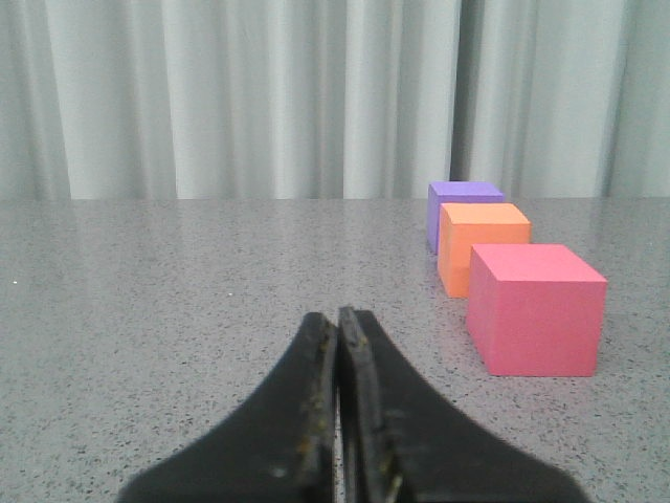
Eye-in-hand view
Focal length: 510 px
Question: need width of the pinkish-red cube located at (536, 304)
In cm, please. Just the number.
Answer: 8.2

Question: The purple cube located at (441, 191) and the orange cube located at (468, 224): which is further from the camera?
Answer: purple cube

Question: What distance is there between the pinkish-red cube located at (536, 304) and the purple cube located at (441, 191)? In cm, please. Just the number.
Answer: 22.6

